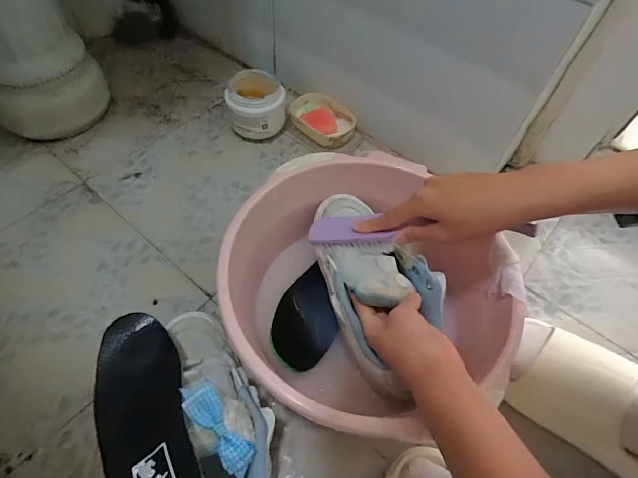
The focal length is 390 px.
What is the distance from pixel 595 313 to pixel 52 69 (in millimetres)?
857

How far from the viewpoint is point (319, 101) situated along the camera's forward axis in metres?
0.714

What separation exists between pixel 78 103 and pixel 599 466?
0.860 metres

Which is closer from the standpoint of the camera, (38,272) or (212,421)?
(212,421)

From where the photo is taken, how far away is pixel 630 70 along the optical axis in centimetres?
51.1

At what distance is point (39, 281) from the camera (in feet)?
1.653

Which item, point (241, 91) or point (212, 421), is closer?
point (212, 421)

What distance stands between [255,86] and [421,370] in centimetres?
53.5

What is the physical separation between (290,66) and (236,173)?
0.811 ft

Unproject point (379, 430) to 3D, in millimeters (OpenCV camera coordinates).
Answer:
(49, 153, 310)

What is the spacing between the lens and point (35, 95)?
596mm

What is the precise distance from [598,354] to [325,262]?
31.7 cm

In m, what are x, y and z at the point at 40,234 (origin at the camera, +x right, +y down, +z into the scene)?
(-0.396, -0.007, 0.551)

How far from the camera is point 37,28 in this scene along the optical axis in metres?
0.544

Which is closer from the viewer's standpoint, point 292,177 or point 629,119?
point 292,177

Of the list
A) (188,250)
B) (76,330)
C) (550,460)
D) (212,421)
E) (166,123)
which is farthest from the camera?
(166,123)

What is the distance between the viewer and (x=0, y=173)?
24.01 inches

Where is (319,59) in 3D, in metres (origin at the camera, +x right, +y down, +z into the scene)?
(0.000, -0.309, 0.666)

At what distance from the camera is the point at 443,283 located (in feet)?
1.326

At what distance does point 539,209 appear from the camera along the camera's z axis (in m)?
0.314

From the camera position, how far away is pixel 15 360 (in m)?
0.445

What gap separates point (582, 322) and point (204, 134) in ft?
2.139

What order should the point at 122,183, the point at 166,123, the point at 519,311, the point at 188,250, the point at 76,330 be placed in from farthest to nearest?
the point at 166,123, the point at 122,183, the point at 188,250, the point at 76,330, the point at 519,311
